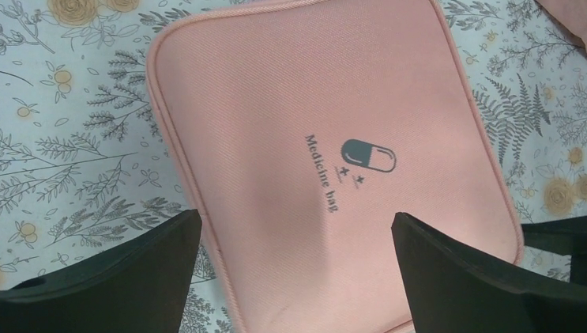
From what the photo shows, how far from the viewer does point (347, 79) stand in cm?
22.9

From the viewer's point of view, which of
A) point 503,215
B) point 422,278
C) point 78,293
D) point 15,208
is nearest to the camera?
point 78,293

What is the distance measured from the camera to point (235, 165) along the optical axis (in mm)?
213

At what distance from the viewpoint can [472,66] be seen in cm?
37.2

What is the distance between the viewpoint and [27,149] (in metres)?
0.286

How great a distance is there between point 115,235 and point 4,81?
6.16 inches

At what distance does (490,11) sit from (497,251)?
28.6cm

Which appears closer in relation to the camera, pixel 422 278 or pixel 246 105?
pixel 422 278

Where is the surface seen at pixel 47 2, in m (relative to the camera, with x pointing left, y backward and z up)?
(0.212, -0.299, 0.141)

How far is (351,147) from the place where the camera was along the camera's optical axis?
226mm

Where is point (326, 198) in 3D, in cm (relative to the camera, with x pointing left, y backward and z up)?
(-2.2, -22.0, -2.1)

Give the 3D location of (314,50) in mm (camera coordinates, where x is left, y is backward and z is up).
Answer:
(-14, -228, 77)

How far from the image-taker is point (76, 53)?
29.9cm

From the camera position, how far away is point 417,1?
0.806 ft

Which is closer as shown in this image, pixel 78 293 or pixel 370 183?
pixel 78 293

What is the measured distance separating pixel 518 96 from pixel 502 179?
0.608 feet

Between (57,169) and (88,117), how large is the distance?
5.0 cm

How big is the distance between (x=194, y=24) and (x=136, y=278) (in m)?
0.173

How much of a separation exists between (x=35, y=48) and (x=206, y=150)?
20.6 centimetres

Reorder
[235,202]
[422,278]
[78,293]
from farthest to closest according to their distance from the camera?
[235,202]
[422,278]
[78,293]

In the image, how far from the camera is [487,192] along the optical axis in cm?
24.6

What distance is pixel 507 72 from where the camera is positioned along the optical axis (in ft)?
1.245
